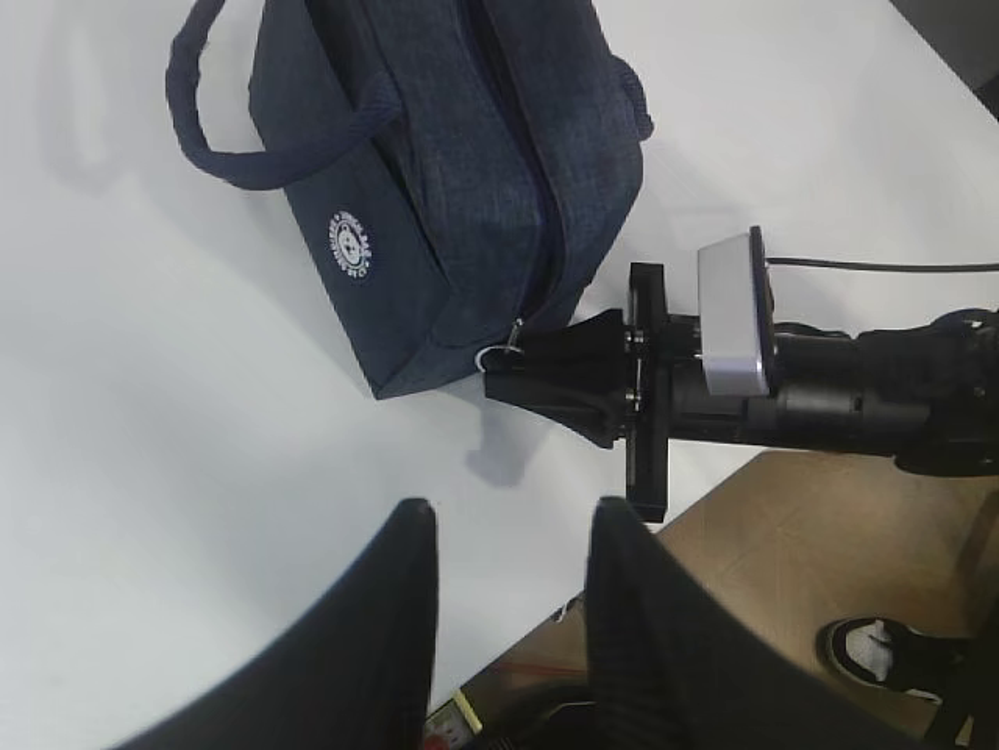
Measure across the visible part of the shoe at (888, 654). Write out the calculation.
Actual span ≈ 10.9 cm
Endpoints: (880, 689), (897, 622)
Apparent span = √((897 − 880)² + (689 − 622)²) = 69 px
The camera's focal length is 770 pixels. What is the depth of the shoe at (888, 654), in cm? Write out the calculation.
Depth = focal length × actual span ÷ apparent span = 770 × 10.9 ÷ 69 = 121.6 cm
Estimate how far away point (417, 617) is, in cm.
9.7
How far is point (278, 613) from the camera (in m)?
0.39
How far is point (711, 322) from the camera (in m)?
0.28
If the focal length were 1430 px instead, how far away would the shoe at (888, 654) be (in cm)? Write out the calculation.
Depth = focal length × actual span ÷ apparent span = 1430 × 10.9 ÷ 69 = 225.9 cm
